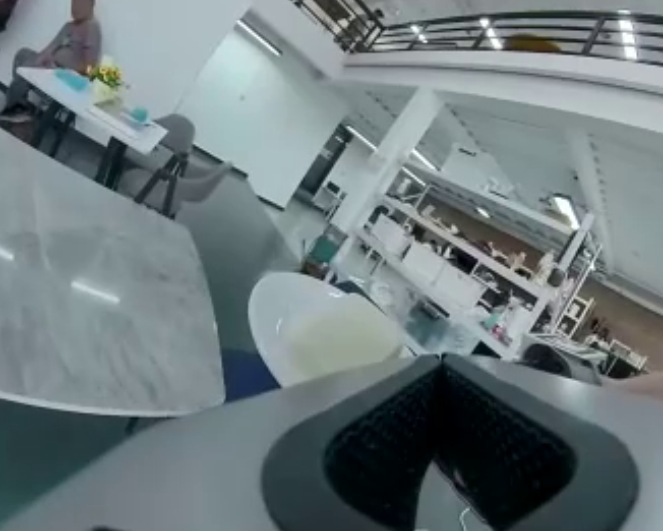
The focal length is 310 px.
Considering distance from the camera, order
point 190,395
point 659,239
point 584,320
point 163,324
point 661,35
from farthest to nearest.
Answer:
point 584,320, point 659,239, point 661,35, point 163,324, point 190,395

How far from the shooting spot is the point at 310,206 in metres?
5.911

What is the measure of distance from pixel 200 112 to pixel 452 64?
428.3 cm

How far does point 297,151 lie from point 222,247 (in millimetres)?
3356

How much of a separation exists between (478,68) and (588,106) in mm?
1167

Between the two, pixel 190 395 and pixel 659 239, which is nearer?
pixel 190 395

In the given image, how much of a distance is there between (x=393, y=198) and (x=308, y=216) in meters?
3.097

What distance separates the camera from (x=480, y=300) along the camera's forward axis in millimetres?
2179

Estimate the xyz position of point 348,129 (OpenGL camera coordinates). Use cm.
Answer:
(22.6, 252.8, -545.3)

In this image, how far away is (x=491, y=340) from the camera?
1.656 meters

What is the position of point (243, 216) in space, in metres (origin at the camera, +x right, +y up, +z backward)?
(-1.184, 0.616, -4.196)

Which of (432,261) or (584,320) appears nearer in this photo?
(432,261)

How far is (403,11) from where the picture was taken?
4.840 metres

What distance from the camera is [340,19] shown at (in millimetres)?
4249

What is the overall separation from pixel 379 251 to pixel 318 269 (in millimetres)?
541

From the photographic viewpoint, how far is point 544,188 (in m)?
3.533

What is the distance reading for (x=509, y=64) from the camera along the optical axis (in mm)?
1873

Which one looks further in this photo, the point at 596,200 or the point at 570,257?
the point at 596,200

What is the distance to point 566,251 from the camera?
4.502 ft

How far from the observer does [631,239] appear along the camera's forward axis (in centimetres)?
296.3

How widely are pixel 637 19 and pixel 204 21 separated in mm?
3958

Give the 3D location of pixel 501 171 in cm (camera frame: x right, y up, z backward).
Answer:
(135.5, 74.4, -214.0)

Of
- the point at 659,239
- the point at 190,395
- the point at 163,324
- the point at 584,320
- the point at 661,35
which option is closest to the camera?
the point at 190,395
